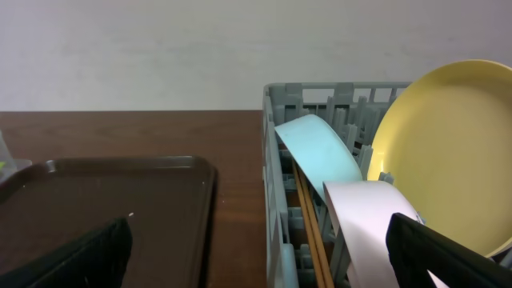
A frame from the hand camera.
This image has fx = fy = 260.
By how much, and which way, is the chopsticks near (308, 220) off to the side of the gripper? Answer in a sentence.
It comes to 0.061 m to the right.
How far should the end effector advance along its axis to be level with the chopsticks near (308, 220)? Tell me briefly.
0.160 m along the approach axis.
Lateral offset direction of the light blue bowl near (321, 144) relative to the TCP: left or right? Tell me briefly.
Right.
what is distance of the yellow plate near (448, 152) to the camera
Tell me briefly.
Around 0.246 m.
What's the approach distance from the fingertips to the white bowl near (364, 216)? Tell me briefly.
Approx. 0.055 m.
Determine the axial distance between the fingertips and the light blue bowl near (321, 144). Tell me briefly.
Around 0.157 m to go.
how much do we shift the wrist sideways to center the fingers on the white bowl near (364, 216)
Reply in plain English.
Roughly 0.068 m to the right for the white bowl near (364, 216).
